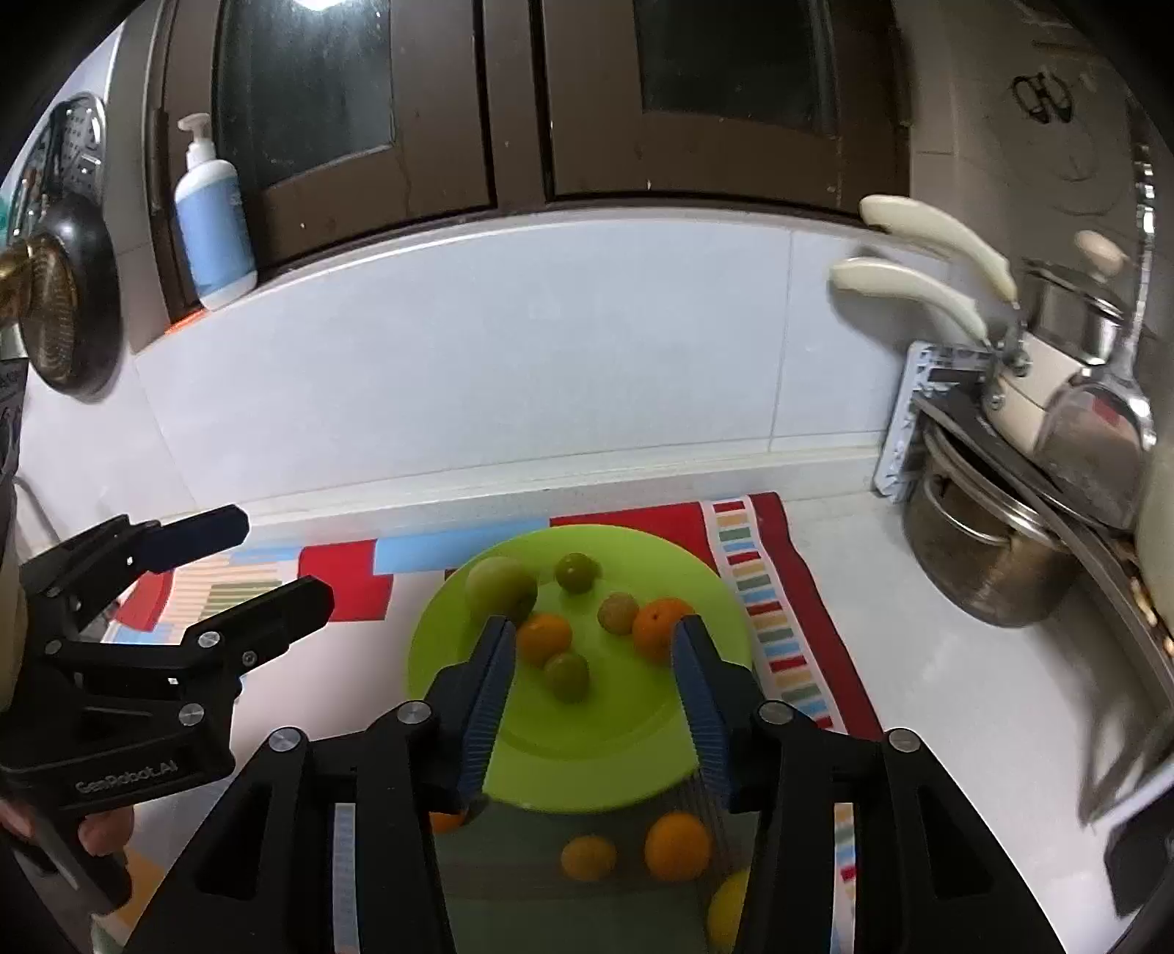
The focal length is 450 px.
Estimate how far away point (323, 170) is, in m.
0.249
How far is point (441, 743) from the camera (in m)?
0.071
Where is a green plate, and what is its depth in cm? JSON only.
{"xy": [609, 750], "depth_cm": 22.6}
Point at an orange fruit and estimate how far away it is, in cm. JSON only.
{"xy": [654, 624], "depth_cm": 26.2}
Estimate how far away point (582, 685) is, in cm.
24.9
